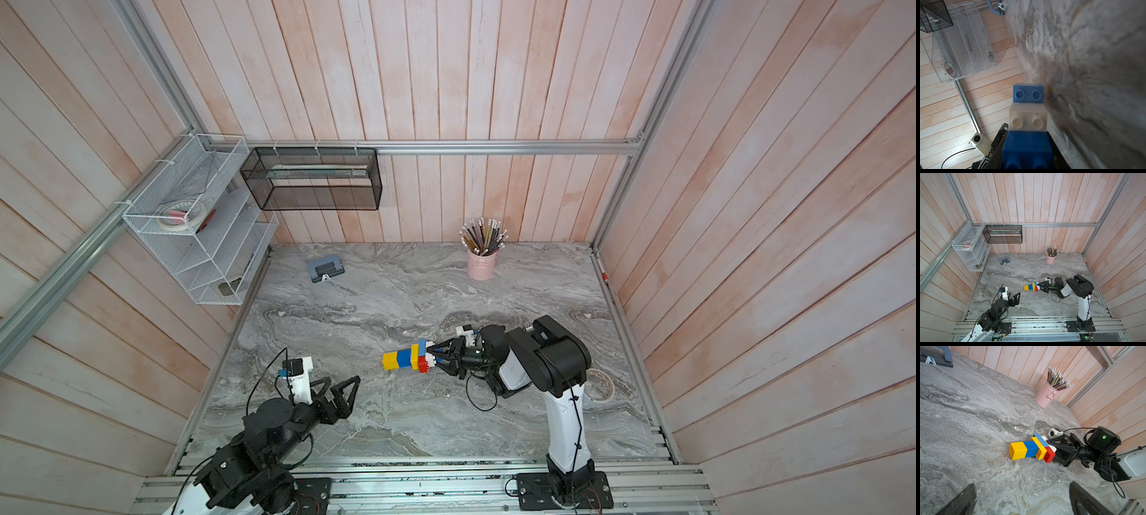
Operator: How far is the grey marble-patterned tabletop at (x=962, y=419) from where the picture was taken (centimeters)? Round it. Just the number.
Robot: 24
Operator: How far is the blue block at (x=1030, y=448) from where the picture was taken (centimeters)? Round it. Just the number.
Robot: 25
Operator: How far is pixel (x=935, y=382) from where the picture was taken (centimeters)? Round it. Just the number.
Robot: 25
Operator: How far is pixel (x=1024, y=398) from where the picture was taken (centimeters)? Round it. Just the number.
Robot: 50
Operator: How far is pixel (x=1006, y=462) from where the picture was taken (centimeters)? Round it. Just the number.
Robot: 24
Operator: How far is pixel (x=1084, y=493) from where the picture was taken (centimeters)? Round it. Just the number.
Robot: 8
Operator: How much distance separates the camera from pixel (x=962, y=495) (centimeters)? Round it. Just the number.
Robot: 7
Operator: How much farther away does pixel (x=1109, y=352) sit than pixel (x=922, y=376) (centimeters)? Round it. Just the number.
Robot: 40
